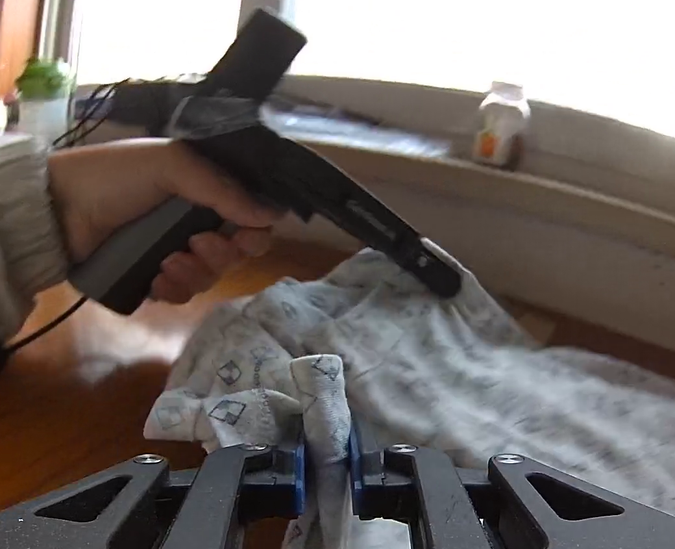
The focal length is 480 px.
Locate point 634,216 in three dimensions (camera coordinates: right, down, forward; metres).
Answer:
(0.235, -0.050, 0.333)

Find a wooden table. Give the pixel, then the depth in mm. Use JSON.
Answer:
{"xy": [12, 416], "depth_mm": 190}

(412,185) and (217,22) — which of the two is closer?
(412,185)

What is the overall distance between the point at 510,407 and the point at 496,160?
0.905 feet

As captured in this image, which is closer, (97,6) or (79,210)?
(79,210)

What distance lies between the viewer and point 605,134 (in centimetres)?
44.4

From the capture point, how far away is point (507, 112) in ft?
1.389

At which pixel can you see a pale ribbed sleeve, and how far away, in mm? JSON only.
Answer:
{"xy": [12, 208], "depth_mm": 212}

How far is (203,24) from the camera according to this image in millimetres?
706

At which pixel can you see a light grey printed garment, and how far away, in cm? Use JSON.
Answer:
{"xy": [544, 396], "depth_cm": 24.0}

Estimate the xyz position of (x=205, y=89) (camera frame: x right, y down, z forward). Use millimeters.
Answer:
(-66, -95, 230)

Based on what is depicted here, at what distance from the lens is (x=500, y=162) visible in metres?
0.434

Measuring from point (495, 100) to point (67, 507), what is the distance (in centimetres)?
46.3

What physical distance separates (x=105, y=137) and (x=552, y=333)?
61.9 cm

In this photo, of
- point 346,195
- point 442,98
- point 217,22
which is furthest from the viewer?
point 217,22

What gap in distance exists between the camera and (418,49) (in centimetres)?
54.8

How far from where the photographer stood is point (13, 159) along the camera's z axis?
8.40 inches

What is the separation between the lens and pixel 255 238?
10.47 inches

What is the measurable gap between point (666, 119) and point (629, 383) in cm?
33.3

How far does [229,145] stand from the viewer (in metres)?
0.226
